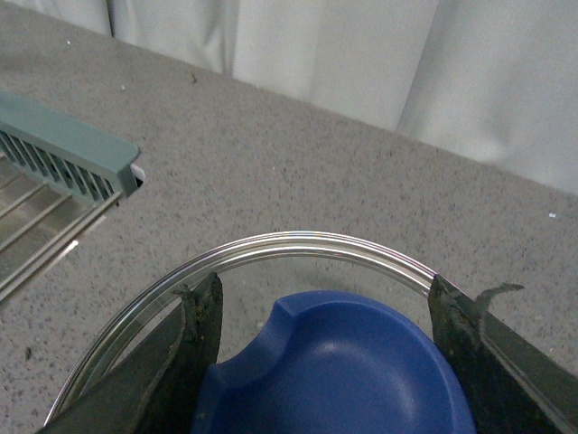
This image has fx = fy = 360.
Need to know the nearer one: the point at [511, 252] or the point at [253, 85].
the point at [511, 252]
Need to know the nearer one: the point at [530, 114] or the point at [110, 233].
the point at [110, 233]
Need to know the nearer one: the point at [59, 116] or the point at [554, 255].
the point at [554, 255]
